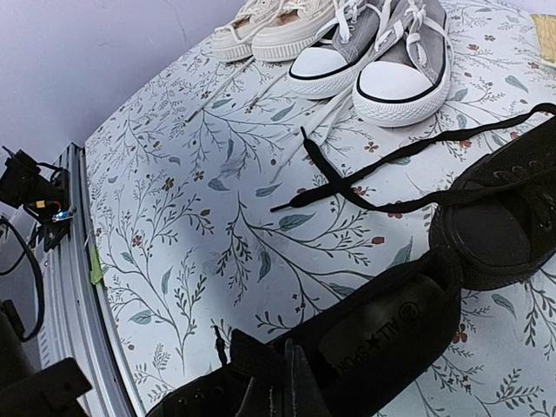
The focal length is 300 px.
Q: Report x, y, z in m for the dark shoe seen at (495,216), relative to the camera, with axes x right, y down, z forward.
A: (0.127, 0.006, 0.142)
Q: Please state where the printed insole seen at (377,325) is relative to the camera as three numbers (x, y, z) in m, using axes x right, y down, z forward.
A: (0.058, 0.070, 0.158)
